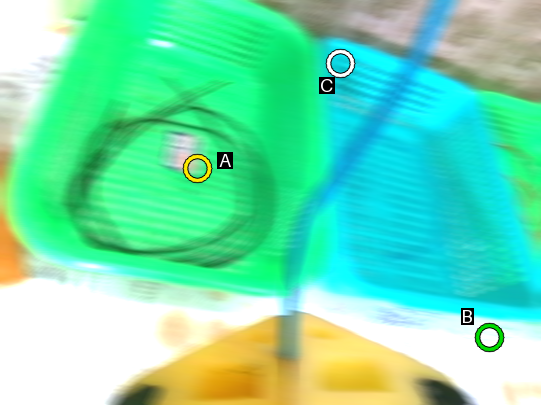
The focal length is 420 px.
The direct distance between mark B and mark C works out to 0.410 m.
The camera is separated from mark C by 0.563 m.
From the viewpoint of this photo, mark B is 0.536 m away.
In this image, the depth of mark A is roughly 0.487 m.
